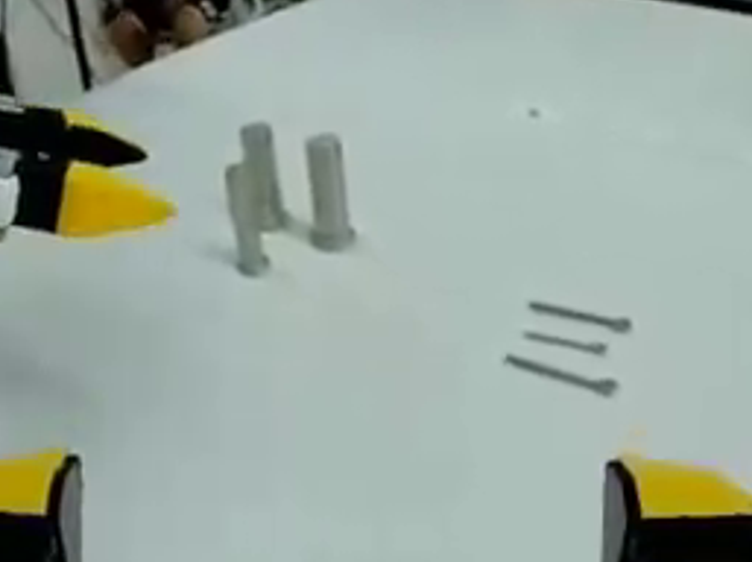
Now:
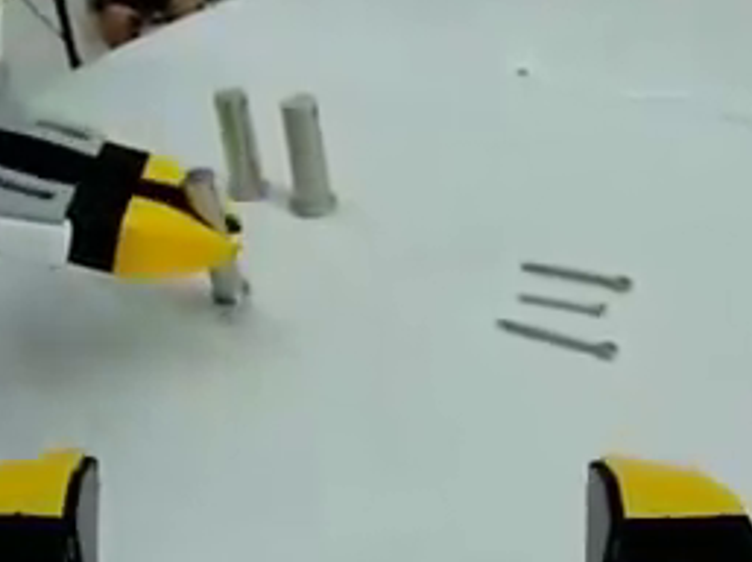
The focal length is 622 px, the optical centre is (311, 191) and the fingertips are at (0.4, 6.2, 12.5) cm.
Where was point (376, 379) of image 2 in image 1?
[388, 407]
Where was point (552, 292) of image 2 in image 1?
[557, 330]
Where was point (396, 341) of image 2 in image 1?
[408, 371]
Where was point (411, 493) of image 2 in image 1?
[421, 515]
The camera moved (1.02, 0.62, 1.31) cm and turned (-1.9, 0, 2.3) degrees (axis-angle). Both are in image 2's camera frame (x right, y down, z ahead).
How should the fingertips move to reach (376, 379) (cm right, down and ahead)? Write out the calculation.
In image 1: (388, 407)
Lens distortion: too large to triangulate
Depth by eye ~ 23.6 cm
Right of the camera ~ 2.5 cm
Down from the camera ~ 7.4 cm
From the fingertips = (right, down, depth) - fingertips = (2.5, 7.4, 23.6) - (0.4, 6.2, 12.5) = (2.1, 1.2, 11.1) cm
If I closed now, would that point be between the fingertips? no
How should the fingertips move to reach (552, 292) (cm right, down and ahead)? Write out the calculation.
In image 1: (557, 330)
Lens distortion: too large to triangulate
Depth by eye ~ 26.2 cm
Right of the camera ~ 10.8 cm
Down from the camera ~ 4.5 cm
From the fingertips = (right, down, depth) - fingertips = (10.8, 4.5, 26.2) - (0.4, 6.2, 12.5) = (10.4, -1.7, 13.7) cm
If I closed now, would that point be between the fingertips? no
